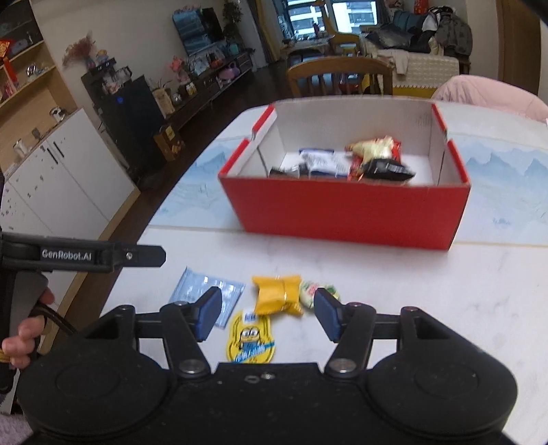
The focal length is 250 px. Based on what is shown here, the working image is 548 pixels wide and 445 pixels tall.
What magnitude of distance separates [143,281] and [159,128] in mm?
2303

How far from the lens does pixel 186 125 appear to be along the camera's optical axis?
285.9cm

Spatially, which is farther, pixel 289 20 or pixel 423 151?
pixel 289 20

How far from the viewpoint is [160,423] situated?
0.036 metres

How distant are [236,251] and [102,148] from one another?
1965 millimetres

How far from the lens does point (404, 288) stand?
0.828 feet

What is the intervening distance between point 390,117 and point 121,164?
2.366 m

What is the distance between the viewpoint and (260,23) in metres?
3.460

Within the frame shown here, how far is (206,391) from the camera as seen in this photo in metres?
0.048

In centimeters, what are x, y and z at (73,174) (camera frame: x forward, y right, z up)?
(143.5, -144.3, 43.3)

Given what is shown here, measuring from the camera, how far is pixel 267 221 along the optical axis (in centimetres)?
33.1

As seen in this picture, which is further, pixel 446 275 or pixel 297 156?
pixel 297 156

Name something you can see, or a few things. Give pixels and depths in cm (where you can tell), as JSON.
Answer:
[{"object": "small round green-and-white snack", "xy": [310, 293]}, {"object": "yellow wrapped snack", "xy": [277, 296], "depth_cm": 26.3}]

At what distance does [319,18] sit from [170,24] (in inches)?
103.17

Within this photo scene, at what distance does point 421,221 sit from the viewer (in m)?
0.236

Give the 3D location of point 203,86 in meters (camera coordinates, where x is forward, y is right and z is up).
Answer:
(2.825, -0.841, 1.895)

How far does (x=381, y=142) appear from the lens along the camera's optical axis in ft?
1.051

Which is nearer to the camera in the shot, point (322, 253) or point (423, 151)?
point (322, 253)
